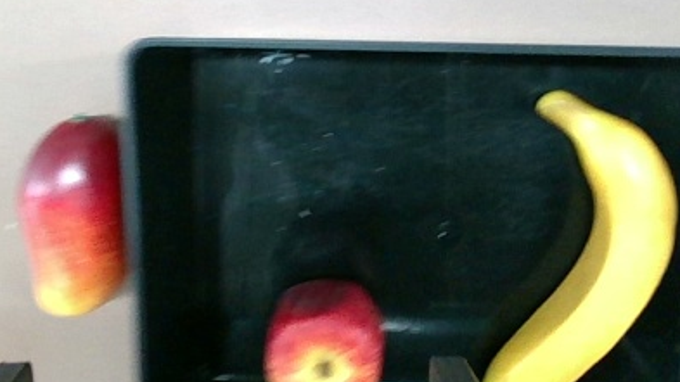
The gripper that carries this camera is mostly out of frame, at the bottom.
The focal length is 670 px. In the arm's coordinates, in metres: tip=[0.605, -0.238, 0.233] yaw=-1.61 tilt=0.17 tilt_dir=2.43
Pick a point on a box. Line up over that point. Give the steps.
Box: pixel (402, 170)
Going straight down, the gripper lands at: (303, 139)
Gap right in the picture ≈ 0.059 m
Gap up in the picture ≈ -0.018 m
Picture right, in the arm's axes = (cos(yaw), sin(yaw)) = (cos(-1.61), sin(-1.61)) = (-0.039, -0.999)
Picture up, in the arm's axes = (-sin(yaw), cos(yaw)) = (0.999, -0.039)
Move = gap right × picture right + gap up × picture up = 0.059 × (-0.039, -0.999) + (-0.018) × (0.999, -0.039) = (-0.020, -0.058) m
New position = tip + move = (0.605, -0.238) + (-0.020, -0.058) = (0.585, -0.296) m
Length of the move = √((-0.020)² + (-0.058)²) = 0.061 m
Lined up to begin with (within 0.02 m)? 0.061 ≥ 0.02, so no
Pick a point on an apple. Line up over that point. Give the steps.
Apple: pixel (326, 337)
Going straight down, the gripper lands at: (303, 139)
Gap right in the picture ≈ 0.016 m
Gap up in the picture ≈ -0.093 m
Picture right, in the arm's axes = (cos(yaw), sin(yaw)) = (cos(-1.61), sin(-1.61)) = (-0.039, -0.999)
Picture up, in the arm's axes = (-sin(yaw), cos(yaw)) = (0.999, -0.039)
Move = gap right × picture right + gap up × picture up = 0.016 × (-0.039, -0.999) + (-0.093) × (0.999, -0.039) = (-0.094, -0.012) m
New position = tip + move = (0.605, -0.238) + (-0.094, -0.012) = (0.511, -0.250) m
Length of the move = √((-0.094)² + (-0.012)²) = 0.095 m
Lined up to begin with (within 0.02 m)? 0.095 ≥ 0.02, so no
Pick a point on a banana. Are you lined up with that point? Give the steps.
Banana: pixel (613, 279)
Going straight down, the gripper lands at: (303, 139)
Gap right in the picture ≈ 0.164 m
Gap up in the picture ≈ -0.061 m
Picture right, in the arm's axes = (cos(yaw), sin(yaw)) = (cos(-1.61), sin(-1.61)) = (-0.039, -0.999)
Picture up, in the arm's axes = (-sin(yaw), cos(yaw)) = (0.999, -0.039)
Move = gap right × picture right + gap up × picture up = 0.164 × (-0.039, -0.999) + (-0.061) × (0.999, -0.039) = (-0.067, -0.161) m
New position = tip + move = (0.605, -0.238) + (-0.067, -0.161) = (0.538, -0.399) m
Length of the move = √((-0.067)² + (-0.161)²) = 0.174 m
Lined up (within 0.02 m)? 0.174 ≥ 0.02, so no
